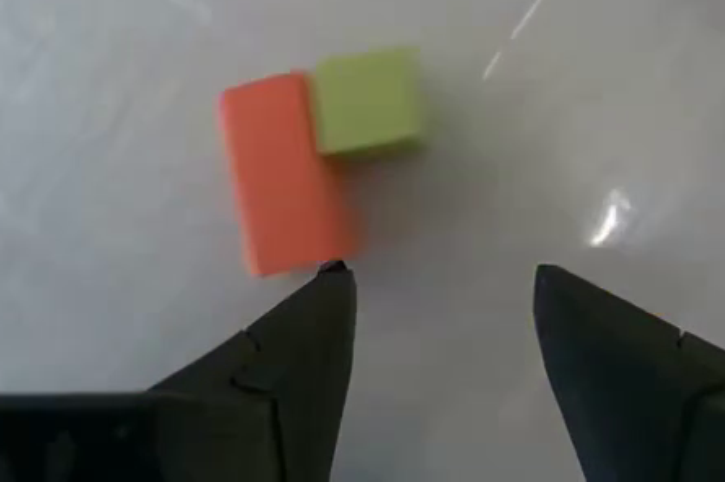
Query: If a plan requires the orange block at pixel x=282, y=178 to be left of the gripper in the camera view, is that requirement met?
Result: yes
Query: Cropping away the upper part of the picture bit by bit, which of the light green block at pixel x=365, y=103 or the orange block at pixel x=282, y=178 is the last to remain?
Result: the orange block
